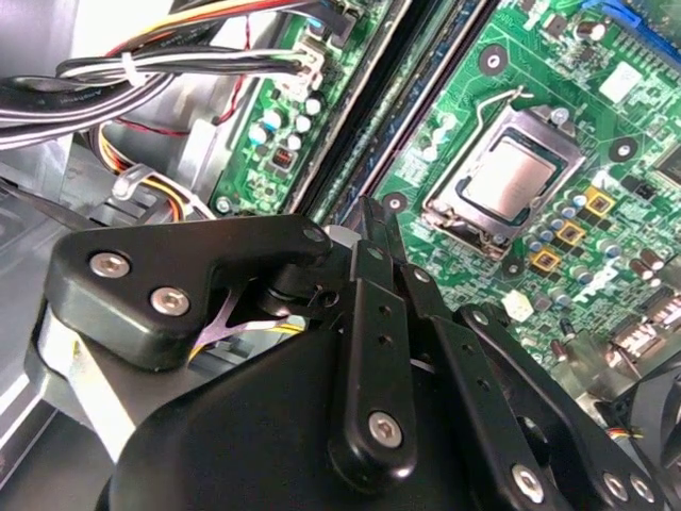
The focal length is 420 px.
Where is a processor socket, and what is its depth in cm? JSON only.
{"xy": [495, 186], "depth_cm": 19.7}
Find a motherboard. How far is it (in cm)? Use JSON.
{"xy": [530, 188], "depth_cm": 19.6}
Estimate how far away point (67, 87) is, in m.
0.132
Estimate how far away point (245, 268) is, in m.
0.100
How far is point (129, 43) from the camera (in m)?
0.129
